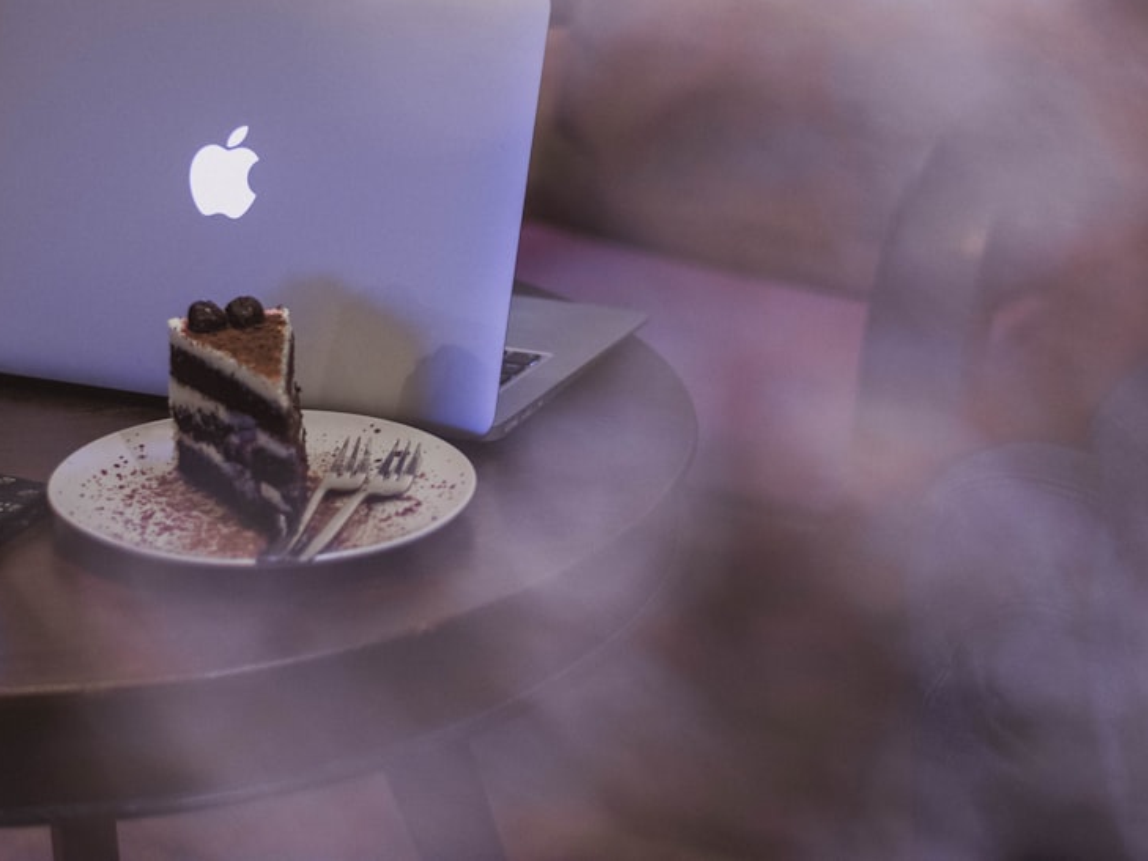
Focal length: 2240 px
How far would I have to move to get from pixel column 803, row 184 to the white ceramic plate at pixel column 207, row 532 in a straight line? Answer in centimetres.
=> 88 centimetres
What's the distance from my viewpoint to pixel column 477, row 310? Answer in centimetres.
=> 126 centimetres
Please report the distance between the lens and the white ceramic plate at pixel column 207, row 532. Answer in centimetres.
=> 114 centimetres
What depth does the camera see pixel column 484, row 33 at? Answer in centimetres.
=> 126 centimetres
